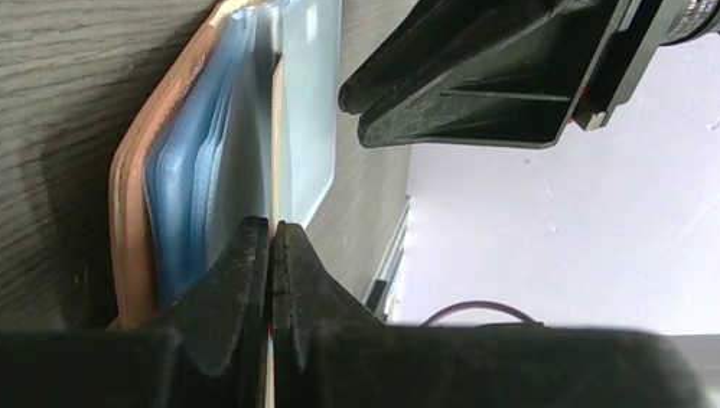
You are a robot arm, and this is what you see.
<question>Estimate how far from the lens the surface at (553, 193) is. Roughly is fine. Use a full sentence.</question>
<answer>The surface at (553, 193) has a depth from the camera of 30 inches.</answer>
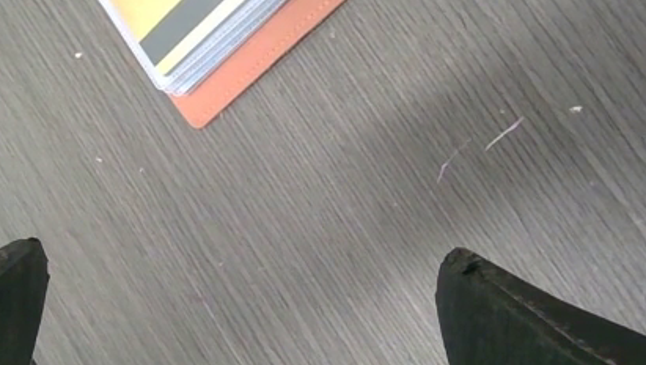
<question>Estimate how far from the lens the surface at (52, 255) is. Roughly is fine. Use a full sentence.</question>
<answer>The surface at (52, 255) has a depth from the camera of 13 inches.</answer>
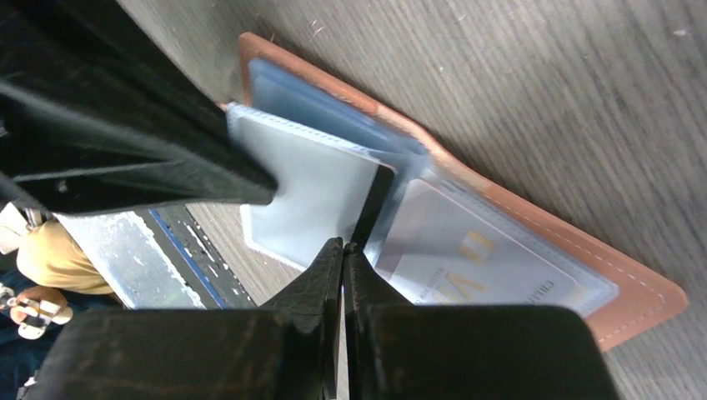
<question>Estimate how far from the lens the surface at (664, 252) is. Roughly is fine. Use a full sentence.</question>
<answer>The surface at (664, 252) has a depth from the camera of 4 inches.</answer>
